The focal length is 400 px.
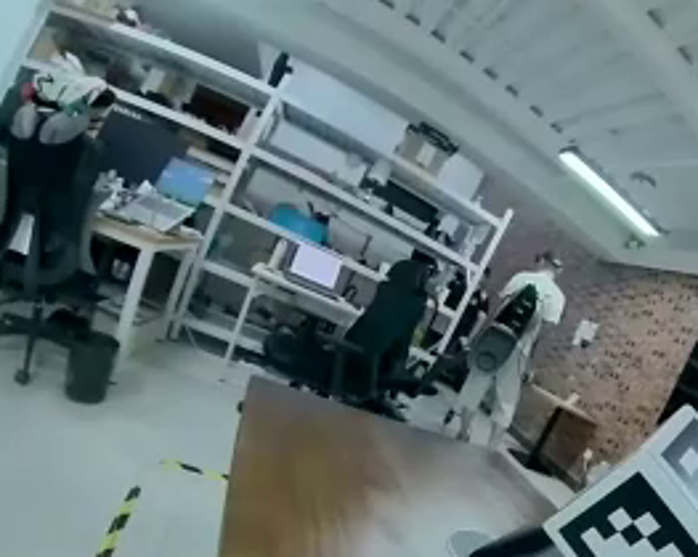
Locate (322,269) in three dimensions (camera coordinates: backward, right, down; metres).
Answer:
(-2.874, -0.178, -0.063)

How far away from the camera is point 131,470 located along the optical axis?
1.407m

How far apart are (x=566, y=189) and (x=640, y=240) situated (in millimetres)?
1169

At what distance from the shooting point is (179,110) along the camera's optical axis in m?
3.315

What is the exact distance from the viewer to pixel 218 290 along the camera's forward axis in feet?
12.337

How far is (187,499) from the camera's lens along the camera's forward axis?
1.349m

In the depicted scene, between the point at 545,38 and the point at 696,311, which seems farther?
the point at 696,311

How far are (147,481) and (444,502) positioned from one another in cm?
131.1

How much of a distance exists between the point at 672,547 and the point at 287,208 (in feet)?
10.165

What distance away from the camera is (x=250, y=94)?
3.085m

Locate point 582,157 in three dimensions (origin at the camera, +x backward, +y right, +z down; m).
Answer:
(-2.763, 1.657, -1.014)

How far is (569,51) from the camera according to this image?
2444 millimetres

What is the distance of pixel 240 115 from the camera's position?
360.5 cm

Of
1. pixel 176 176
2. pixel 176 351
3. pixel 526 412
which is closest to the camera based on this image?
pixel 176 176

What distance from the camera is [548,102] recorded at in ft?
10.248

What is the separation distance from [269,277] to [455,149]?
1.771 metres

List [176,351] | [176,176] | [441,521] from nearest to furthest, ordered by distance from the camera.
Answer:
1. [441,521]
2. [176,176]
3. [176,351]

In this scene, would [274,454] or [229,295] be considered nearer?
[274,454]

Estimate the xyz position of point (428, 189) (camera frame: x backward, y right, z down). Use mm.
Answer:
(-3356, 616, -738)

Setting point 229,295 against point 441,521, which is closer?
point 441,521

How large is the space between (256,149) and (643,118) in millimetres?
2726

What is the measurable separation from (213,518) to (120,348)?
95.3cm

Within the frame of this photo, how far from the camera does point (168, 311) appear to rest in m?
2.846
